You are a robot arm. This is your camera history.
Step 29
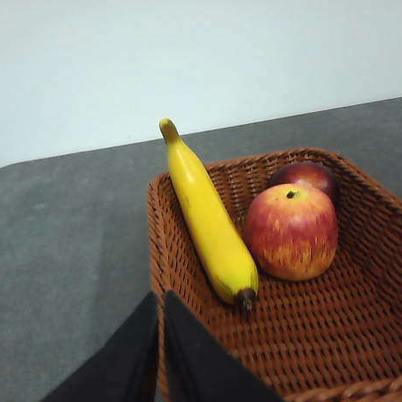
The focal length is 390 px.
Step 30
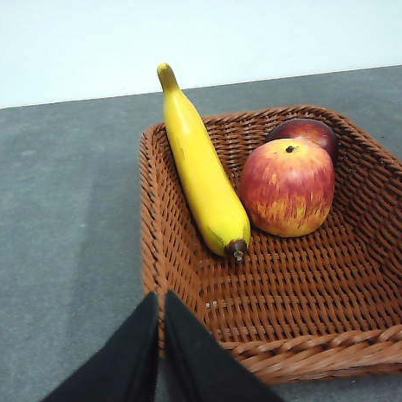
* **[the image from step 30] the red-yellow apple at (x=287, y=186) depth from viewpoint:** 11.0 in
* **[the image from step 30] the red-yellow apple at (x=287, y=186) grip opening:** 2.7 in
